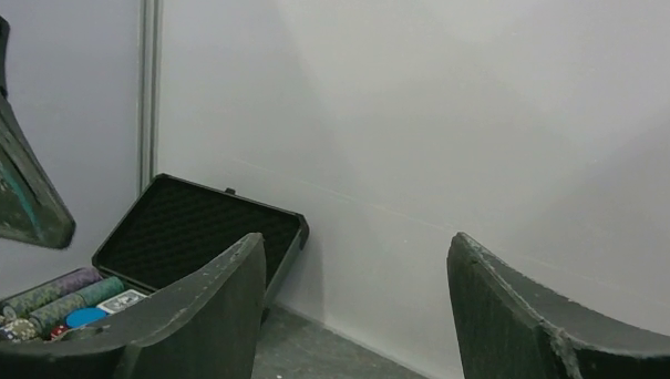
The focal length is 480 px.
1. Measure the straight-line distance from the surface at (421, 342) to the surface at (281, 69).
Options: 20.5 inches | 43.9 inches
20.5 inches
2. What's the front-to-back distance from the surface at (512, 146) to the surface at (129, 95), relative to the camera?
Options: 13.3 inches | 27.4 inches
13.3 inches
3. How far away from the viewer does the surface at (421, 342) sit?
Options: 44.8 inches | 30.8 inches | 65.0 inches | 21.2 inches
30.8 inches
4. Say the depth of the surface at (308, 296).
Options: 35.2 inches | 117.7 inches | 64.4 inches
35.2 inches
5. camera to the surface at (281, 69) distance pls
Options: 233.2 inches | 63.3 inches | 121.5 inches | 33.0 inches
33.0 inches
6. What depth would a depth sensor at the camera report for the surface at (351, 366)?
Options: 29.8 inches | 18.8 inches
29.8 inches
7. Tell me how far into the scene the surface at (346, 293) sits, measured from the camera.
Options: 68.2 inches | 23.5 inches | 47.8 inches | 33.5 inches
33.5 inches
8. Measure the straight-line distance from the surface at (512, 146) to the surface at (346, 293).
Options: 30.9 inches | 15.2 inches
15.2 inches
